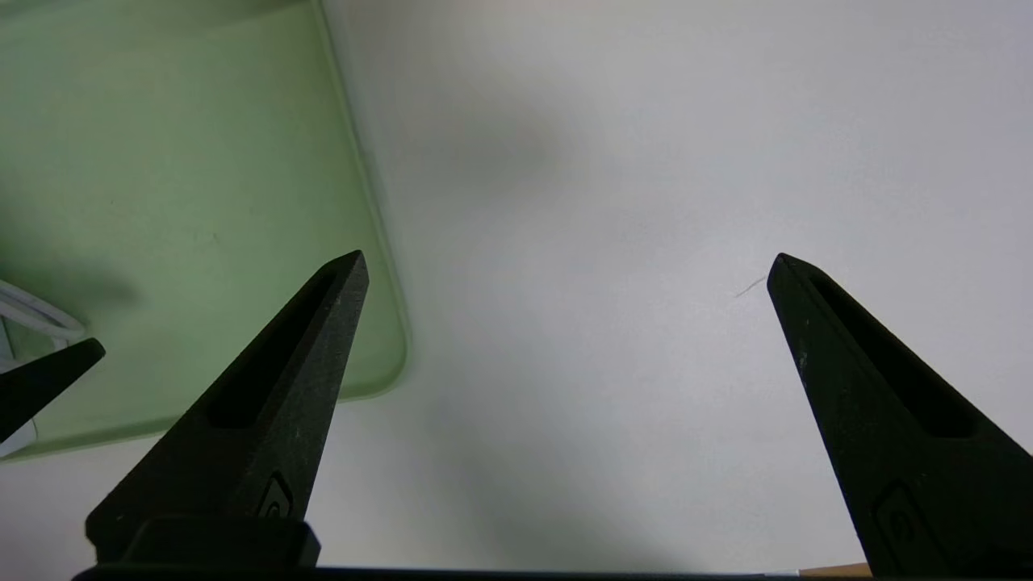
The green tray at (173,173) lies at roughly 31.5 cm from the camera.
